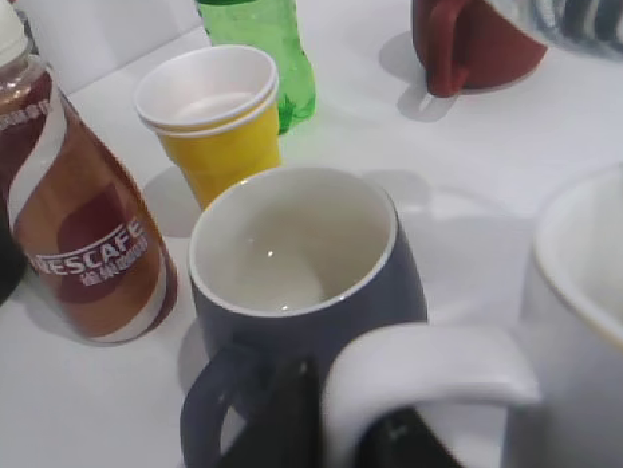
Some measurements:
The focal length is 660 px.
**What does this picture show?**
It shows several mugs, stacked paper cups and drink bottles on a white surface.

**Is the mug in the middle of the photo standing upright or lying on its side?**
It is standing upright.

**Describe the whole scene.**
A dark grey mug with a pale inside stands in the middle of a white surface, with a blurry white mug close to the camera on the right. Behind it are stacked yellow paper cups, part of a green bottle and a red mug. A brown Nescafe bottle is on the left.

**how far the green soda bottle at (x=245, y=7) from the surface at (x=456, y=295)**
0.201 meters

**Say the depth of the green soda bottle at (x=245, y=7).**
0.375 meters

